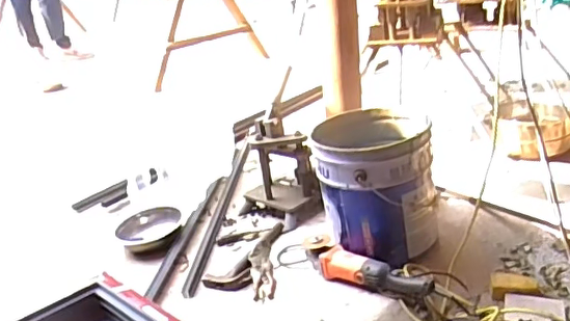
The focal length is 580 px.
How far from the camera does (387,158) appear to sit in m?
1.235

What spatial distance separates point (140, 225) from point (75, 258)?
0.188m

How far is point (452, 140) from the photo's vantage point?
2.119 metres

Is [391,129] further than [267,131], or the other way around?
[267,131]

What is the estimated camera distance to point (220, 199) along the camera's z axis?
72.00 inches

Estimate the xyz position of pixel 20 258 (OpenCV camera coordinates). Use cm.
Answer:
(-72.0, 26.8, 169.1)

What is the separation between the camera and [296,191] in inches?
66.23

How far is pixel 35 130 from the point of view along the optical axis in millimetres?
2621

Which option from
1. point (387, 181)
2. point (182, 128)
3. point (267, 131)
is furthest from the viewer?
point (182, 128)

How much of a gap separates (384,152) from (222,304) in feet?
1.660

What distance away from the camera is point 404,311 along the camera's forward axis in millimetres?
1228

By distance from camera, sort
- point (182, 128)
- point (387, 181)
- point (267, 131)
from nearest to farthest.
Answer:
point (387, 181), point (267, 131), point (182, 128)

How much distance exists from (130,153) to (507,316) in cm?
149.4

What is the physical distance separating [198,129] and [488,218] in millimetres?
1310

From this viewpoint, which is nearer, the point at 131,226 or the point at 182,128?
the point at 131,226

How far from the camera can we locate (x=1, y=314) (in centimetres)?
144.2

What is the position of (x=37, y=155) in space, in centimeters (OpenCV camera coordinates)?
(-93.3, -2.0, 234.0)

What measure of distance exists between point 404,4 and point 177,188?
0.922 metres

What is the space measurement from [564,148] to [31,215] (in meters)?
1.694

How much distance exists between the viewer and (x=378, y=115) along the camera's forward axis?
144.4 centimetres

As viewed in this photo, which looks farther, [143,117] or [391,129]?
[143,117]

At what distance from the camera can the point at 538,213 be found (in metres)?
1.614

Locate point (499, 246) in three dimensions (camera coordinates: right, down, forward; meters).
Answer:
(0.554, 0.223, 1.456)
